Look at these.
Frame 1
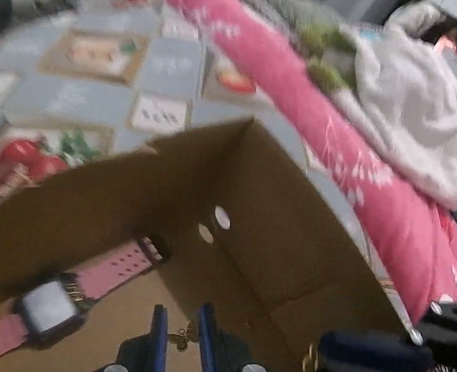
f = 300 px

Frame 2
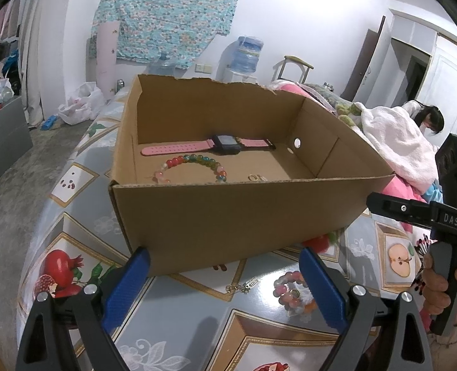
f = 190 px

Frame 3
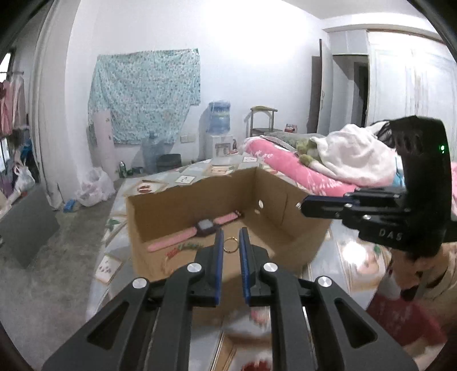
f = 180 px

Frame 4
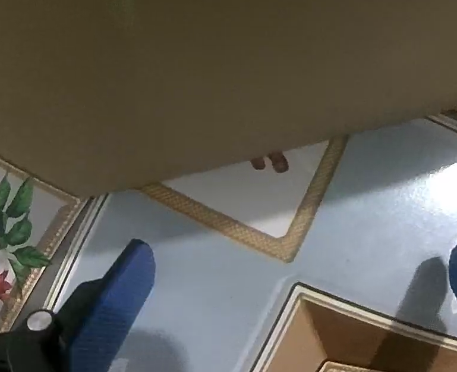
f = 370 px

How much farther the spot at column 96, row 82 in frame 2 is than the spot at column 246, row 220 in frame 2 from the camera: 1134 millimetres.
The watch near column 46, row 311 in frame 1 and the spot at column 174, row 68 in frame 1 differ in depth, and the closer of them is the watch near column 46, row 311 in frame 1.
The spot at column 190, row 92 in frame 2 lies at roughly 243 millimetres from the camera.
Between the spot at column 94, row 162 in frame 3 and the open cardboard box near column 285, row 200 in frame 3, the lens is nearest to the open cardboard box near column 285, row 200 in frame 3.
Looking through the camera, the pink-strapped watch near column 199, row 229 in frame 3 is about 358 millimetres away.
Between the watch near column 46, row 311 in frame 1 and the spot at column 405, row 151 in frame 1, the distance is 503 millimetres.
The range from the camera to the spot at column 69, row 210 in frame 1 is 136 millimetres.
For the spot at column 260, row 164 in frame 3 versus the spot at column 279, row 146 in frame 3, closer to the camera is the spot at column 260, row 164 in frame 3.
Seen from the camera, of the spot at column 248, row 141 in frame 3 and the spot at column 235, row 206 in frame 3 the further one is the spot at column 248, row 141 in frame 3.
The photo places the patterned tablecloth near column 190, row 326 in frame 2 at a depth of 122 millimetres.
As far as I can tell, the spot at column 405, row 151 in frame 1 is 426 millimetres from the camera.
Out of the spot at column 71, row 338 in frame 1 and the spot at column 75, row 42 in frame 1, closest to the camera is the spot at column 71, row 338 in frame 1.
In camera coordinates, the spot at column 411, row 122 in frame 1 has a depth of 441 millimetres.
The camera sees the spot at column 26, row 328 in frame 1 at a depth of 136 millimetres.
